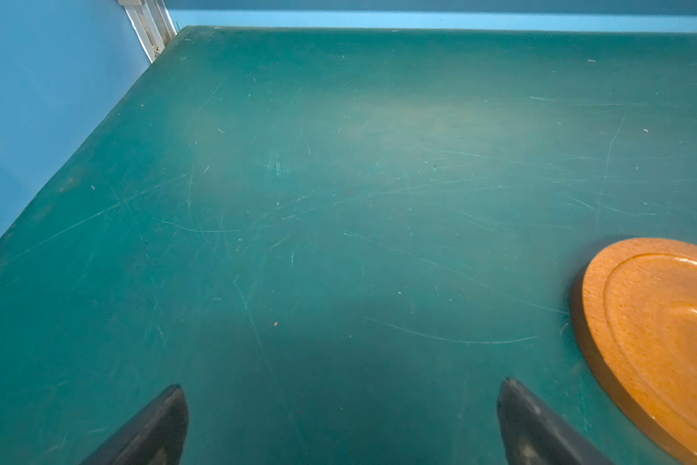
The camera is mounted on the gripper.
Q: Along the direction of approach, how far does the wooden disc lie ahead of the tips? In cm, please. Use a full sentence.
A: In the pointing direction, the distance still to close between the jaws and the wooden disc is 5.0 cm.
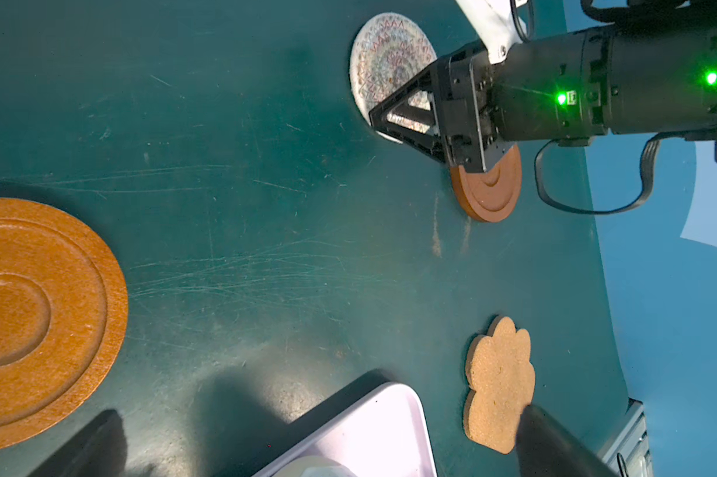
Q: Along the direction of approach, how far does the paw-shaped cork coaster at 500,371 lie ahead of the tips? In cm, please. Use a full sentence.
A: In the pointing direction, the distance still to close between the jaws and the paw-shaped cork coaster is 22.1 cm.
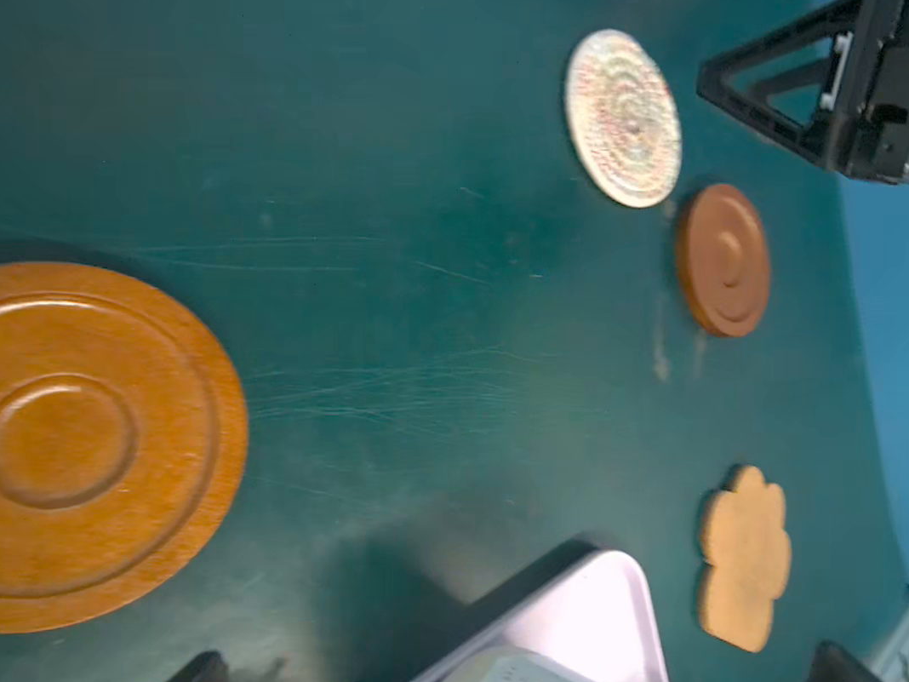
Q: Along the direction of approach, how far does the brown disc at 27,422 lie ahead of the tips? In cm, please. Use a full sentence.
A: In the pointing direction, the distance still to close between the jaws and the brown disc at 27,422 is 9.1 cm.
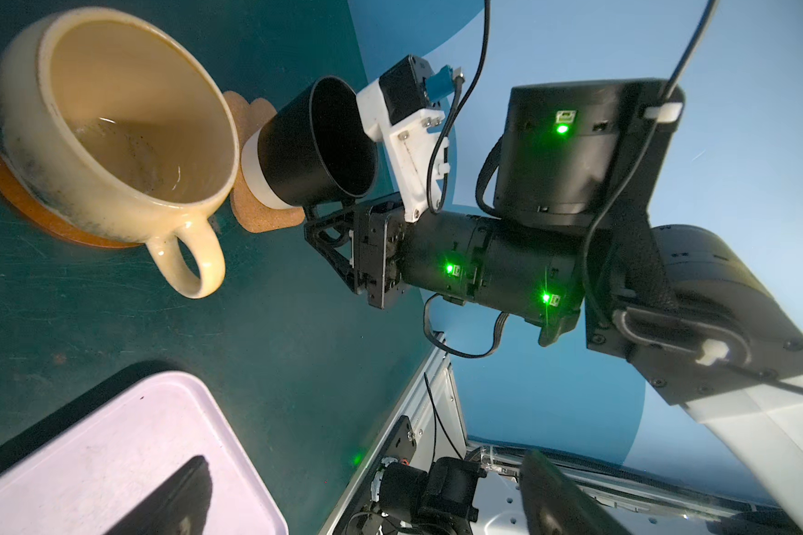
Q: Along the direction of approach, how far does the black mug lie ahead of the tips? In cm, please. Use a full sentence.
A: In the pointing direction, the distance still to close between the jaws and the black mug is 19.5 cm.
